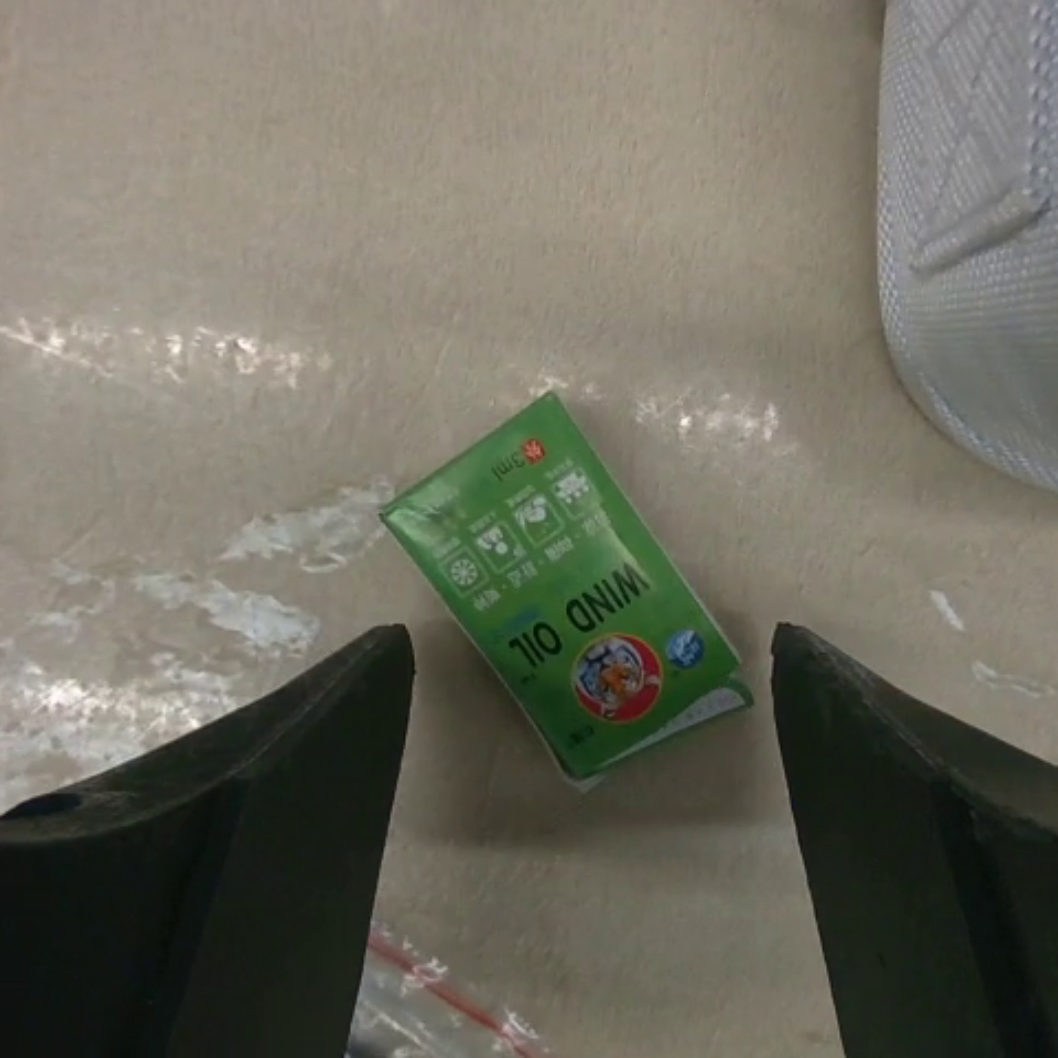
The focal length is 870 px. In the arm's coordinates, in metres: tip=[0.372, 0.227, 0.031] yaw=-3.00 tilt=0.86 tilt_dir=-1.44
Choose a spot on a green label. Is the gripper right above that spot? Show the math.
Green label: pixel (523, 530)
Where the gripper would land: (589, 647)
Error right in the picture ≈ -0.010 m
Error up in the picture ≈ 0.021 m
Picture right, in the arm's axes = (cos(yaw), sin(yaw)) = (cos(-3.00), sin(-3.00)) = (-0.990, -0.141)
Picture up, in the arm's axes = (-sin(yaw), cos(yaw)) = (0.141, -0.990)
Move = error right * picture right + error up * picture up = -0.010 * (-0.990, -0.141) + 0.021 * (0.141, -0.990) = (0.013, -0.019) m
New position = tip + move = (0.372, 0.227) + (0.013, -0.019) = (0.385, 0.208) m
Length of the move = sqrt(0.013^2 + (-0.019)^2) = 0.023 m
Lined up (within 0.02 m)? 0.023 >= 0.02, so no
